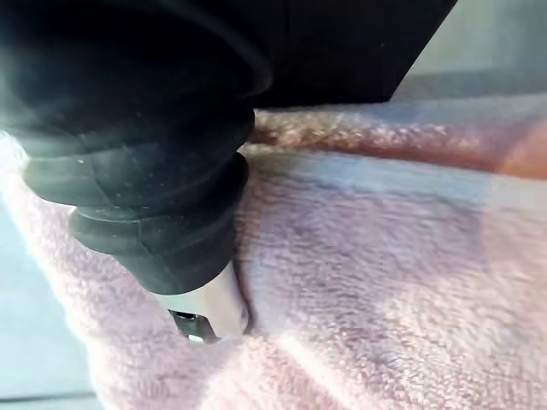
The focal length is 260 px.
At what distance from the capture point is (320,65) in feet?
0.212

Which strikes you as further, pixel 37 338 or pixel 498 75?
pixel 37 338

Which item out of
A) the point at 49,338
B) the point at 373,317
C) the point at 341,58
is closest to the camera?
the point at 341,58

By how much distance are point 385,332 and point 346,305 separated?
1.5cm

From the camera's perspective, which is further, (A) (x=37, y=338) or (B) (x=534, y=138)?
(A) (x=37, y=338)

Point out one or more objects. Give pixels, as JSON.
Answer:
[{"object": "towel", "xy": [385, 256]}]

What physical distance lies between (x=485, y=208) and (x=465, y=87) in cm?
3.7

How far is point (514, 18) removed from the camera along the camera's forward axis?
85 mm

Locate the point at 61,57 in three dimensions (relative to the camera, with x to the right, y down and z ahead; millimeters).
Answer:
(-25, -19, 31)

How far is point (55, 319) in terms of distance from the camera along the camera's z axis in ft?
0.479

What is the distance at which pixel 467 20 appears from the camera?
0.077 m

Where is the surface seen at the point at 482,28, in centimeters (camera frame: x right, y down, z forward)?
(6.8, -5.9, 8.0)

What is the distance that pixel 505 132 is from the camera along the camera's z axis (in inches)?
2.86

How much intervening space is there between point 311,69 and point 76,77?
2.05 inches

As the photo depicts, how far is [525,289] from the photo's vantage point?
0.071 m

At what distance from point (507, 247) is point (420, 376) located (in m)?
0.048

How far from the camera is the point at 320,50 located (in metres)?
0.061

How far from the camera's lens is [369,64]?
6.6cm
